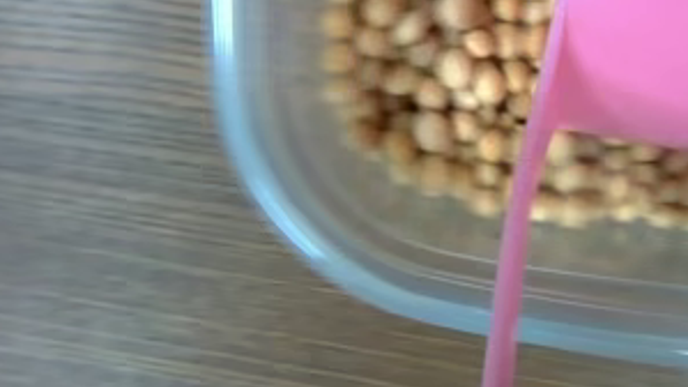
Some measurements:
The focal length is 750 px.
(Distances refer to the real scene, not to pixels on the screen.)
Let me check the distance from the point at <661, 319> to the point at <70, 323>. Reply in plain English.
Close to 158 millimetres.

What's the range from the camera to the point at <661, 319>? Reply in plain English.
Roughly 113 millimetres from the viewpoint.

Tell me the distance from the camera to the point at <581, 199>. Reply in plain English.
About 142 millimetres.

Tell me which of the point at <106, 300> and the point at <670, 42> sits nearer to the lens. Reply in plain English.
Going with the point at <670, 42>.

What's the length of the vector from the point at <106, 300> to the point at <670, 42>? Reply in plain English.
Roughly 158 millimetres in a straight line.

